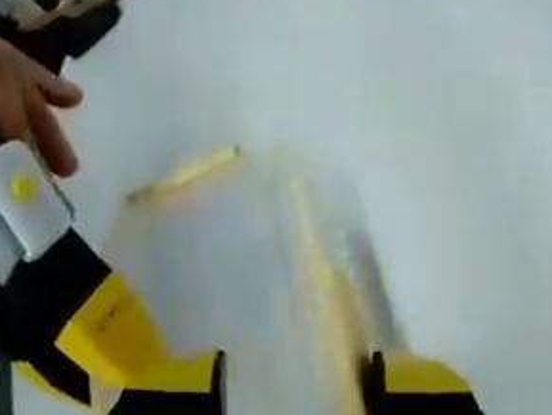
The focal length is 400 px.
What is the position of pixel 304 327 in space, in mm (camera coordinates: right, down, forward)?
(14, 60, 194)

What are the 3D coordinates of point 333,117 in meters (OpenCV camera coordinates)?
(0.034, -0.053, 0.234)

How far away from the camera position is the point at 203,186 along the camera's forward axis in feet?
0.863

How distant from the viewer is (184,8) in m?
0.379

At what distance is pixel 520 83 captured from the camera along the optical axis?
0.183m

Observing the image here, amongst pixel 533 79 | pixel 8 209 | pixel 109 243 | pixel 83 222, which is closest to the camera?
pixel 8 209

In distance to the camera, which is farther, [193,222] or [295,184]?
[193,222]

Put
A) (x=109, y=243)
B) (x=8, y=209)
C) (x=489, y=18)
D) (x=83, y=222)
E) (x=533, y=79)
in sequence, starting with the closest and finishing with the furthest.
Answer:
(x=8, y=209), (x=533, y=79), (x=489, y=18), (x=109, y=243), (x=83, y=222)

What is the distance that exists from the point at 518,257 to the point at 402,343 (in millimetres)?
65

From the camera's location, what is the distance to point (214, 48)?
0.319 metres

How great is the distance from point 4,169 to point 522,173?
8.05 inches

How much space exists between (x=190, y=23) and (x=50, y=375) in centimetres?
33.0

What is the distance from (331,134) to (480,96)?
3.46 inches

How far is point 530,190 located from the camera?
0.163 meters

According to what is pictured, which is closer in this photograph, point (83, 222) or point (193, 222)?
point (193, 222)

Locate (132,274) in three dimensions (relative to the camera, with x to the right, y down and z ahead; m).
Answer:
(-0.098, 0.047, 0.264)

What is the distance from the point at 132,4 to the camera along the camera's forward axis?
455 mm

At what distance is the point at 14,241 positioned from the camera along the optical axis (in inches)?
3.51

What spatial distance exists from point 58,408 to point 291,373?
202 millimetres

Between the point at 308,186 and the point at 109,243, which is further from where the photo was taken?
the point at 109,243

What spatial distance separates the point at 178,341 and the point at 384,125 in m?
0.171

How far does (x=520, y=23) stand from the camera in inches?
7.63

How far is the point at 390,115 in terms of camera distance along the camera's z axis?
0.707ft
